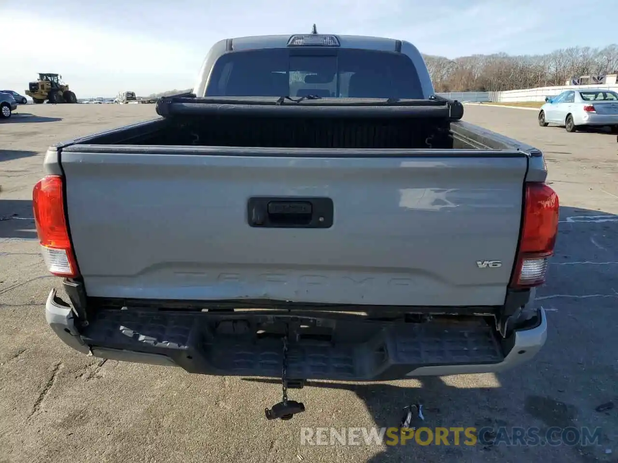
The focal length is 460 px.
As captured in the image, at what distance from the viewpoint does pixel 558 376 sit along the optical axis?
10.5 ft

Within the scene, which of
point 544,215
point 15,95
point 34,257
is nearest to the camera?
point 544,215

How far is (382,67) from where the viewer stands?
438cm

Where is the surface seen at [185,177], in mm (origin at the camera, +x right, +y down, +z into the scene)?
(-533, -231, 1989)

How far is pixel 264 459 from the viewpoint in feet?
8.24

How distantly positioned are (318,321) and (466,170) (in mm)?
997

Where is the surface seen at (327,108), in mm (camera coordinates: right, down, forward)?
(126, -837, 3141)

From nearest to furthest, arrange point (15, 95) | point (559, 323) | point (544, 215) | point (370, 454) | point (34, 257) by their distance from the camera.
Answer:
point (544, 215) < point (370, 454) < point (559, 323) < point (34, 257) < point (15, 95)

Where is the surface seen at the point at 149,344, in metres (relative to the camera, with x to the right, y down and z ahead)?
(-0.76, 0.53, 2.19)

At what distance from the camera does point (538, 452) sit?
8.41ft

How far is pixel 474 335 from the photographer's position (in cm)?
225

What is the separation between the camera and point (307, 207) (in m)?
2.01

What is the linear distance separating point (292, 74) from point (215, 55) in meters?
0.78

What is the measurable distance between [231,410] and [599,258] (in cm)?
452

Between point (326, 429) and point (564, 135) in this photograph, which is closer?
point (326, 429)

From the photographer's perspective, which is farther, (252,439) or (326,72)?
(326,72)

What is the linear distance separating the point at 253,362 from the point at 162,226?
795 mm

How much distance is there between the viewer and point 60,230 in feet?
6.82

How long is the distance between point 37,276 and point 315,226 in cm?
395

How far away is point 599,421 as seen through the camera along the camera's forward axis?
2.78 metres

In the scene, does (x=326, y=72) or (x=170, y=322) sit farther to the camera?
(x=326, y=72)

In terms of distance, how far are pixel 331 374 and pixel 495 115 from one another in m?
31.2

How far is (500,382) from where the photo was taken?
317cm
